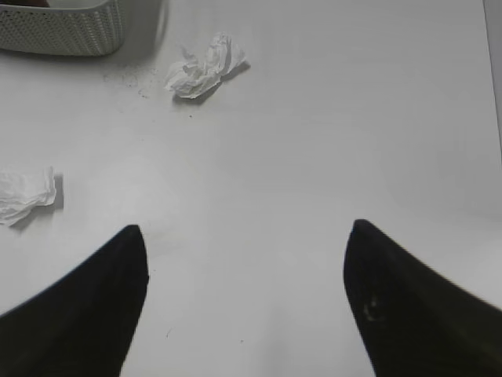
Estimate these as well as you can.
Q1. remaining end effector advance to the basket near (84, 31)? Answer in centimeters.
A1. 30.3 cm

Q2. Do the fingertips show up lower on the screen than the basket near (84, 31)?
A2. Yes

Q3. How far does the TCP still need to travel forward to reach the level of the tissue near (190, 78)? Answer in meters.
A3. 0.310 m

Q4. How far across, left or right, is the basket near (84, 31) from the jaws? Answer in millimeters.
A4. Left by 153 mm

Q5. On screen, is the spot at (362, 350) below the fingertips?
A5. Yes

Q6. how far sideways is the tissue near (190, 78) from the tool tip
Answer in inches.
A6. Left by 2.1 in

